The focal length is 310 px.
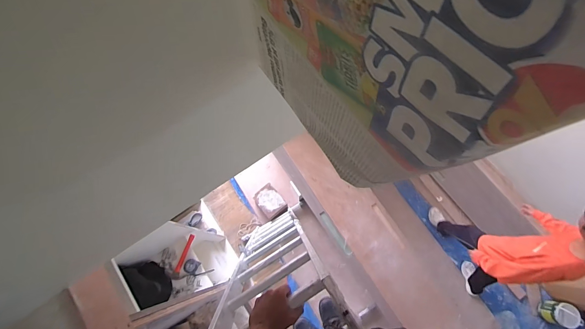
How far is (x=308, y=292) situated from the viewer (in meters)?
0.700

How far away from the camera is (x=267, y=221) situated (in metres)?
2.390

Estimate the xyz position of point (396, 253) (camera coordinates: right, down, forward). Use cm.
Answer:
(77.1, 65.9, 226.3)

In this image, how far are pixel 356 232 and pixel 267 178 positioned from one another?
2.821ft

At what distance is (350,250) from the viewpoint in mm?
2240

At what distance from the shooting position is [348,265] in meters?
2.362

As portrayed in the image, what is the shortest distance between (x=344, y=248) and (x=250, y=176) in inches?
38.51

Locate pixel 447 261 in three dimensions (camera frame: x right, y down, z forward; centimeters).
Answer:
(121.0, 75.8, 238.5)

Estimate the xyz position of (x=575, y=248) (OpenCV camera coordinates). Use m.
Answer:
(1.317, 0.393, 1.422)

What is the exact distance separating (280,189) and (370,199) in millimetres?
751

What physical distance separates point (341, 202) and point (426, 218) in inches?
33.54

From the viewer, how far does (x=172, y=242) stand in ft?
5.470

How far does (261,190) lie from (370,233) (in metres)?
0.886

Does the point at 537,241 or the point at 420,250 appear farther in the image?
the point at 420,250

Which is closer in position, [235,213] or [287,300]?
[287,300]

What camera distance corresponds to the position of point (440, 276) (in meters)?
2.284

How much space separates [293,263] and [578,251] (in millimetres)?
1386

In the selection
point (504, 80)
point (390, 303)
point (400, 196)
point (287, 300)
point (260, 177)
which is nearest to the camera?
point (504, 80)

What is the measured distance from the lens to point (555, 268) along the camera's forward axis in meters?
1.461

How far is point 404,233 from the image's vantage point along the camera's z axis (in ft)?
7.601

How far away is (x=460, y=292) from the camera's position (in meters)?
2.405

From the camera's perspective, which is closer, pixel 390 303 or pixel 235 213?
pixel 390 303

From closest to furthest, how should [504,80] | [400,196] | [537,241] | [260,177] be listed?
[504,80]
[537,241]
[400,196]
[260,177]
